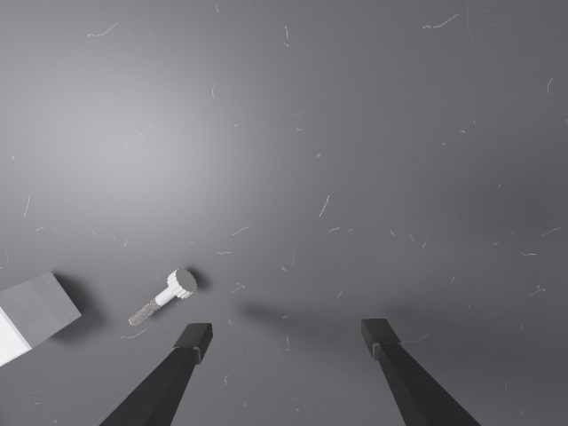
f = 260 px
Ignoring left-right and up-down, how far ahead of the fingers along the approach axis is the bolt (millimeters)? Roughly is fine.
11
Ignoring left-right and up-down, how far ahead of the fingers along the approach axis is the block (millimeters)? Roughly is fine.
7
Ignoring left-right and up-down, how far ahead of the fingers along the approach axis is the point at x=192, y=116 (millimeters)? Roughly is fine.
27
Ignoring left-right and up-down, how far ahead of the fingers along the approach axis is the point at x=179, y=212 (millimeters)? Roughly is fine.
26
